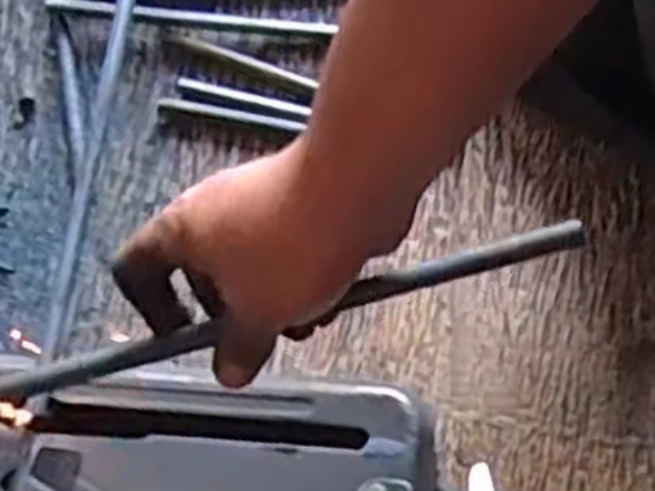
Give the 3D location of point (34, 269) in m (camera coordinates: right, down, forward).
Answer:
(-0.205, 0.016, 0.772)

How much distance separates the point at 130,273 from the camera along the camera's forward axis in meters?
0.45

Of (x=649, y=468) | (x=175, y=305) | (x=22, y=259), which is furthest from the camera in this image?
(x=22, y=259)

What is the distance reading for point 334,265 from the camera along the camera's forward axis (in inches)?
15.44

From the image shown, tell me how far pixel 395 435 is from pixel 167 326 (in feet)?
0.73

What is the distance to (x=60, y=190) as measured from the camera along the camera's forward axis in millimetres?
785

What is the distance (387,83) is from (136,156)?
45.8 cm

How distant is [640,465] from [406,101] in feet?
1.36

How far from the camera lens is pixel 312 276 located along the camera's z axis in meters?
0.39

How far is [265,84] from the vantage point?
77.0 cm

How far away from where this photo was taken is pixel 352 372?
71.1 cm

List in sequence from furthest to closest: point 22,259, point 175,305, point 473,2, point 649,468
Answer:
point 22,259
point 649,468
point 175,305
point 473,2

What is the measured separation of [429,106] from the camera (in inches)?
13.97

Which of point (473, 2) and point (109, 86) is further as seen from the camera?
point (109, 86)

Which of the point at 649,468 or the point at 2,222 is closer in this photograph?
the point at 649,468

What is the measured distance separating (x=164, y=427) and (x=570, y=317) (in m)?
0.28

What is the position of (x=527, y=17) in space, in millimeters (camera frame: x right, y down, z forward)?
(65, -74, 327)

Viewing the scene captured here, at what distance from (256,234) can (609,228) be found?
39.4 cm

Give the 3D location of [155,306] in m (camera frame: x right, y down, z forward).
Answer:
(-0.072, 0.026, 0.459)

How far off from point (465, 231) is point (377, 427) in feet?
0.54

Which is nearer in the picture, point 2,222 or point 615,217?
point 615,217

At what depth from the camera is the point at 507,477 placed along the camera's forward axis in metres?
0.69

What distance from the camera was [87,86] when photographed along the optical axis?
0.79 meters
